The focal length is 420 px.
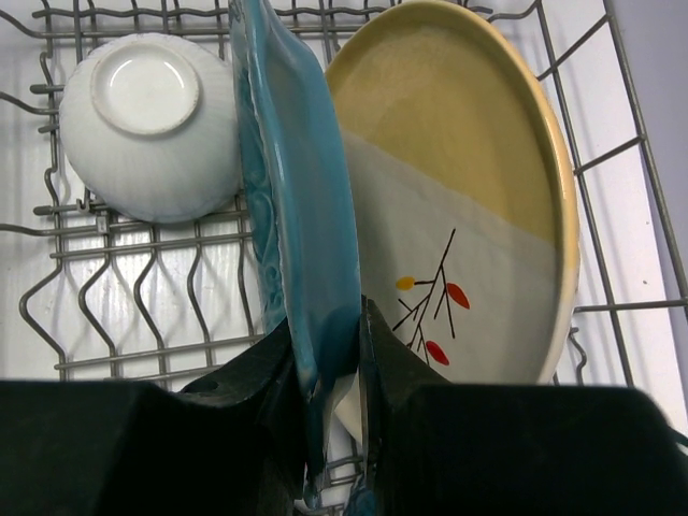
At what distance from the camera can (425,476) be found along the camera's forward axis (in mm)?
30

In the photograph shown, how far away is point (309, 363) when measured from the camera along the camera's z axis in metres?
0.10

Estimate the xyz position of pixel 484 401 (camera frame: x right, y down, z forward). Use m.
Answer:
(0.010, 0.011, 0.032)

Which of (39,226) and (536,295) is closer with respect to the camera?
(536,295)

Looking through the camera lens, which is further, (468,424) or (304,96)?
(304,96)

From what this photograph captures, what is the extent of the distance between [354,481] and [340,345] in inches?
7.81

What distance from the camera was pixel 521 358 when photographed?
0.438ft

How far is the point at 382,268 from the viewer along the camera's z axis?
20.4cm

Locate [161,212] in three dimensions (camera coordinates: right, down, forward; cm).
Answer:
(-11.5, -2.6, 25.3)

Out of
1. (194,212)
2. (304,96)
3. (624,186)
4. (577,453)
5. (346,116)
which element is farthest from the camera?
(624,186)

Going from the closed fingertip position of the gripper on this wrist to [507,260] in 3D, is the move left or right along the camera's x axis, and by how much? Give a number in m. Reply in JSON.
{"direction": "right", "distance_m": 0.057}

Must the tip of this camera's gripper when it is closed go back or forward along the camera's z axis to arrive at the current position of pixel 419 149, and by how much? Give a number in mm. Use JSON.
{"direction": "forward", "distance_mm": 27}

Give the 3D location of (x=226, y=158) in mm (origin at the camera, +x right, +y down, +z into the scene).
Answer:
(-74, -57, 247)

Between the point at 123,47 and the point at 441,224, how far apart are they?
199 millimetres

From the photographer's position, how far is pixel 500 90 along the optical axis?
0.14 meters

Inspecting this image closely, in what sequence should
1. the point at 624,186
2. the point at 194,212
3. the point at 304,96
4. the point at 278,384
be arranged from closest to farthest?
1. the point at 278,384
2. the point at 304,96
3. the point at 194,212
4. the point at 624,186

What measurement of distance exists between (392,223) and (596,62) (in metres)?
0.31

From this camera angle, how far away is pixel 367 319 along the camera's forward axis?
118 millimetres

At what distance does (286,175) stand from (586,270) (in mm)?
317

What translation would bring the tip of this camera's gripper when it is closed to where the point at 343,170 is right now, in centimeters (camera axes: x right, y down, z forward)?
(0.3, -4.4, -2.5)

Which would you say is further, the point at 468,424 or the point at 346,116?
the point at 346,116

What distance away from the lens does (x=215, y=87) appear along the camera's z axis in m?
0.24

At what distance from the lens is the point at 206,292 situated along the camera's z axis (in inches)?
11.23

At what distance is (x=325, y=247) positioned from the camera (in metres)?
0.11

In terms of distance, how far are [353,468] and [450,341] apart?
15.9cm

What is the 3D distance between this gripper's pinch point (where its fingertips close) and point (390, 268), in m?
0.06

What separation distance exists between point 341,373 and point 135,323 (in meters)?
0.21
